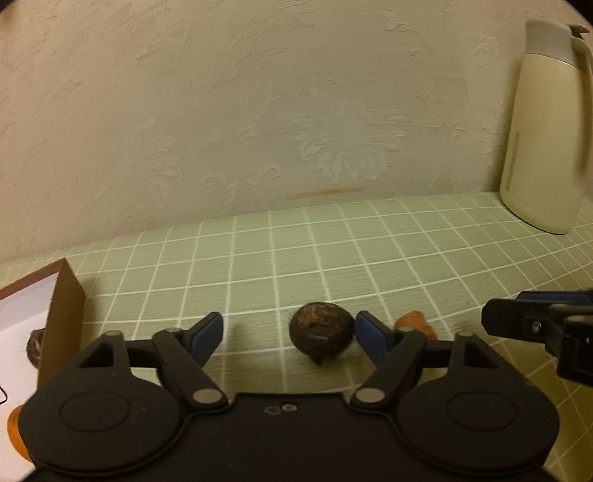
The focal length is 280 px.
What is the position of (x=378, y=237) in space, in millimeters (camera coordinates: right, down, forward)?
(82, -12, 250)

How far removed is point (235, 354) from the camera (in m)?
0.164

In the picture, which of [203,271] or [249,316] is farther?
[203,271]

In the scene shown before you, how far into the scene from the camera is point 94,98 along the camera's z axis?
0.711 ft

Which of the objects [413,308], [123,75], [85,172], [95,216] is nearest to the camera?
[413,308]

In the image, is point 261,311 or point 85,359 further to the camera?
point 261,311

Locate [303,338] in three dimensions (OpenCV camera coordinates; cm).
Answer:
(0.6, 4.4, 13.5)

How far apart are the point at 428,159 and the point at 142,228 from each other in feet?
1.238

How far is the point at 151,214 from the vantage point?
0.311m

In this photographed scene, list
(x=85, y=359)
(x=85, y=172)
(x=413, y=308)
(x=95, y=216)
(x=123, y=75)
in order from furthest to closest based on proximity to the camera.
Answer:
(x=95, y=216)
(x=85, y=172)
(x=123, y=75)
(x=413, y=308)
(x=85, y=359)

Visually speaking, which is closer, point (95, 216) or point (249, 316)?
point (249, 316)

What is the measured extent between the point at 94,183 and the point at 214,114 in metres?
0.176

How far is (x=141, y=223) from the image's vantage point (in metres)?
0.316

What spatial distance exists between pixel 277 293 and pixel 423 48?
12.14 inches

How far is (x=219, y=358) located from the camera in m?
0.162

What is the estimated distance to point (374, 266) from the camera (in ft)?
0.721

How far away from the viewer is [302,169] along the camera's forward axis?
305 mm

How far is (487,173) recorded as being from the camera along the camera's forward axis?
321mm

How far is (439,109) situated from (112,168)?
1.315 ft

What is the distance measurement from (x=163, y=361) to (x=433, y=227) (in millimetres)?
266

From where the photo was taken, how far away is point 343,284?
0.677ft

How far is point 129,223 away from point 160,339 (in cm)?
28.6

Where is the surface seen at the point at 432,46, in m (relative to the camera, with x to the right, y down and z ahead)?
(0.163, -0.235, 0.222)
